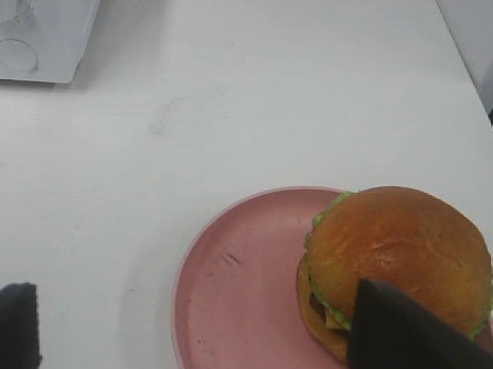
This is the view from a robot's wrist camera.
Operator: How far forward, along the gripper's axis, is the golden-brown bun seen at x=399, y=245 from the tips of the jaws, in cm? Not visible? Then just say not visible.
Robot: 15.9
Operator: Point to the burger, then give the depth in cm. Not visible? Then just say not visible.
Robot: x=394, y=266, 29.1 cm
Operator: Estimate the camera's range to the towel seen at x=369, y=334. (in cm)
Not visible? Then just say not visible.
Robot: not visible
